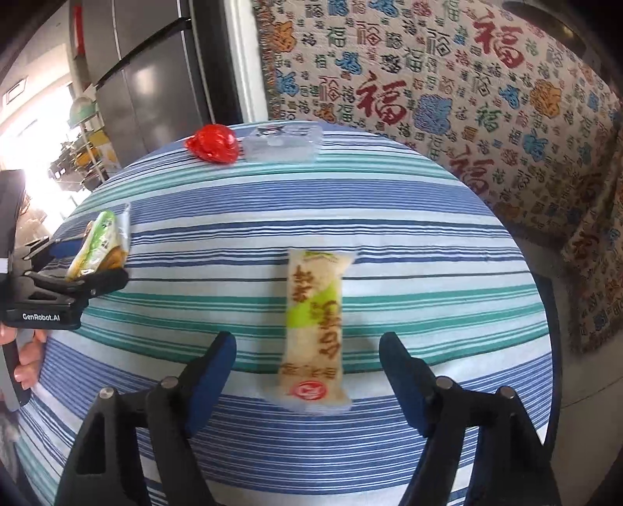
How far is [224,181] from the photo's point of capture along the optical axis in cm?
24.8

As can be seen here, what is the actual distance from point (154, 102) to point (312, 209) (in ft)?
2.752

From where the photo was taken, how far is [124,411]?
52mm

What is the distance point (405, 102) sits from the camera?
1.320 feet

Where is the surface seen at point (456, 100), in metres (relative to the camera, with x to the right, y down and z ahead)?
(0.319, -0.360, 0.343)

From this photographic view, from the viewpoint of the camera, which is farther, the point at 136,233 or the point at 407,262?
the point at 136,233

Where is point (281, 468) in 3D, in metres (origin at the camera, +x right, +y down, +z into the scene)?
(-0.013, 0.100, 0.088)

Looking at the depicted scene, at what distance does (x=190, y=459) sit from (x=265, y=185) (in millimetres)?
235

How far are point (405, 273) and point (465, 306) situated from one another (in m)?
0.051

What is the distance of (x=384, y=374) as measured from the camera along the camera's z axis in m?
0.118

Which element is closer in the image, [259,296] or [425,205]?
[259,296]

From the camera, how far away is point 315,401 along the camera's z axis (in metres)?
0.097

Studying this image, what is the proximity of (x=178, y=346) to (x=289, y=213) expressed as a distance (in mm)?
138

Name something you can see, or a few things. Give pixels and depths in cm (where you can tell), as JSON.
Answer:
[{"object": "clear plastic box", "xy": [282, 142]}, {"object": "grey fridge", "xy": [156, 69]}, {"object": "patterned sofa cover", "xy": [466, 88]}, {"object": "round table", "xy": [349, 202], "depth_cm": 20.9}]

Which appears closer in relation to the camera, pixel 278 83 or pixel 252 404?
pixel 252 404

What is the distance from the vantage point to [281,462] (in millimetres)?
91

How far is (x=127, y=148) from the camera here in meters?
0.805

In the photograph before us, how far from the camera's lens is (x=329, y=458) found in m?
0.091
